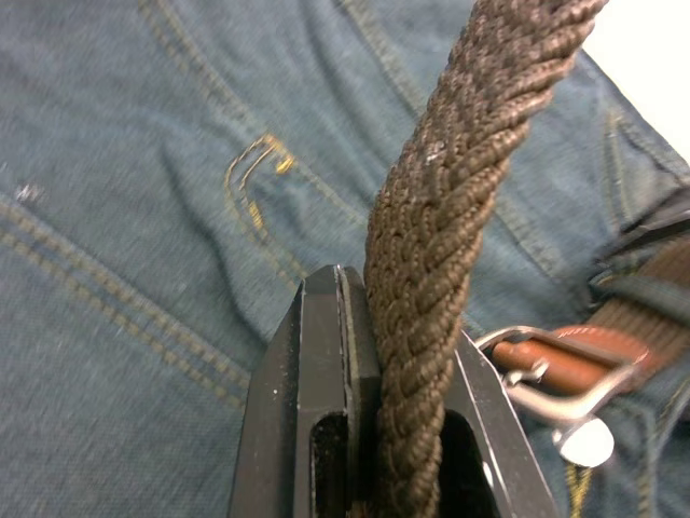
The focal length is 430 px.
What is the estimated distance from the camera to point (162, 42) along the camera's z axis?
17.7 centimetres

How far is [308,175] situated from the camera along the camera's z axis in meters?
0.16

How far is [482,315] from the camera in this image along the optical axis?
15.2 cm

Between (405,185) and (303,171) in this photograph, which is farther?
(303,171)

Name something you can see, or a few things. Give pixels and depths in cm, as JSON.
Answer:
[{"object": "braided belt", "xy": [452, 227], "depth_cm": 5.6}]

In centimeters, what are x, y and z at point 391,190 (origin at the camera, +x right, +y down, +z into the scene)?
(0.8, -1.1, 6.9)

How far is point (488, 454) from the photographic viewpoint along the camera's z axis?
54mm

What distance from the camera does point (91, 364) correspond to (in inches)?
4.91

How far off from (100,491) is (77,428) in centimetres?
1.8

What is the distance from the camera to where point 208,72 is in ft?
0.57

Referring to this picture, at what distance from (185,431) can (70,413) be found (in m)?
0.03

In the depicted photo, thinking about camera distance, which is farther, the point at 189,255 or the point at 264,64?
the point at 264,64

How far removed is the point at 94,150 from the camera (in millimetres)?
152

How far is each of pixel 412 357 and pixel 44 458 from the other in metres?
0.12

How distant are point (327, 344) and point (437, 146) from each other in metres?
0.03

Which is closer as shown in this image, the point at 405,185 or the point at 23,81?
the point at 405,185

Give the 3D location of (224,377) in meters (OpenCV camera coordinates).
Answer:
(-0.037, 0.037, 0.131)

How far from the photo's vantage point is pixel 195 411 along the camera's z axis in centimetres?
12.5
